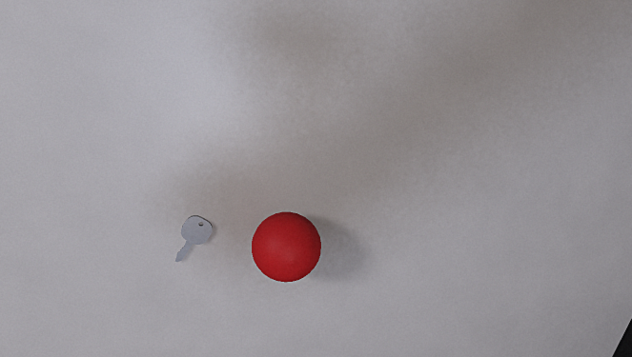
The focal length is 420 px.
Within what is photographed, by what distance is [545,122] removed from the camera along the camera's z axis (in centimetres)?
38.4

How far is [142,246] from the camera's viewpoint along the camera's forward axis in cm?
34.1

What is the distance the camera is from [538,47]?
0.363 meters

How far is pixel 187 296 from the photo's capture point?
0.361 meters

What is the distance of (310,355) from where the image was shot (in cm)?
40.3

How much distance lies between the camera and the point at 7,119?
29.7cm

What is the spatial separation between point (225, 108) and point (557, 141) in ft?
0.993

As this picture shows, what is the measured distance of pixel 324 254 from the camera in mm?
376

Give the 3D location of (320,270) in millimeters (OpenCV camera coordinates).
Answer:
(4, 86, 380)

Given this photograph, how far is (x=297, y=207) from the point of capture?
1.177 ft

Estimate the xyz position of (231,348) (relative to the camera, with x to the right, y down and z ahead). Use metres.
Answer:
(-0.080, 0.161, 0.384)
